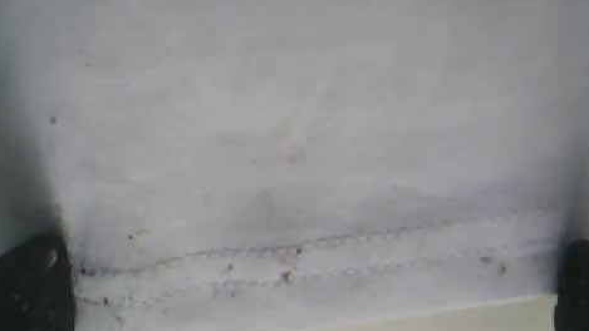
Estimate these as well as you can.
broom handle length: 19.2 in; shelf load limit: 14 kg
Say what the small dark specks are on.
The specks are on the pale, fabric-like surface.
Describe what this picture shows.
A blurry close-up shows a pale greyish fabric-like surface with two rows of stitching and scattered dark specks, between dark gripper parts at the lower left and right edges.
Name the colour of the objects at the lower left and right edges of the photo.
They are black.
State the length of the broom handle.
19.2 in
